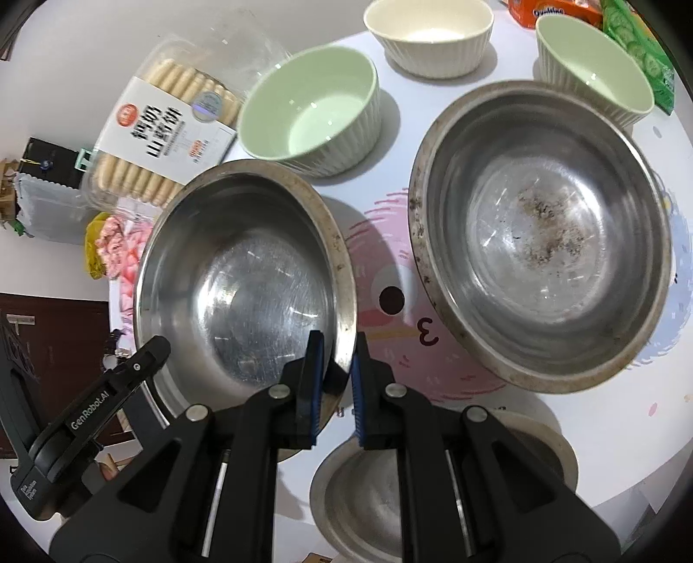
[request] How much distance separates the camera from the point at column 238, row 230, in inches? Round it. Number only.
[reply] 7
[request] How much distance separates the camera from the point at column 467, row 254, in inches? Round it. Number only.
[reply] 6
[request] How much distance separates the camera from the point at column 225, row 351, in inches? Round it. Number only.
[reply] 7
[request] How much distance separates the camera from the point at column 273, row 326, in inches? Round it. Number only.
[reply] 7
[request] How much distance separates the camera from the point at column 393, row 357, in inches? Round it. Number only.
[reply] 7
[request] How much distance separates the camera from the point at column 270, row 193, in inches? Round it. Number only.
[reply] 6
